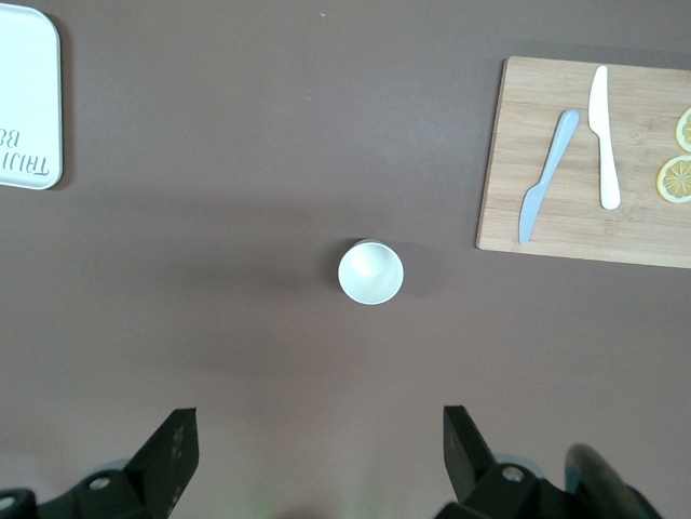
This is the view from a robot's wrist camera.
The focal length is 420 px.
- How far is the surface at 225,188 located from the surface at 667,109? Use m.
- Somewhere around 0.567 meters.
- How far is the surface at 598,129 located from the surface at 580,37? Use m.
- Somewhere around 0.112 meters.
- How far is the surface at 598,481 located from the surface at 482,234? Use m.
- Somewhere around 0.474 meters.
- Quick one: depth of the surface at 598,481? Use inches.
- Estimated at 3.9 inches.
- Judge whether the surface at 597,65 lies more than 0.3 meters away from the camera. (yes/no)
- yes
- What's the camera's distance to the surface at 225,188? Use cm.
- Estimated at 55.7 centimeters.
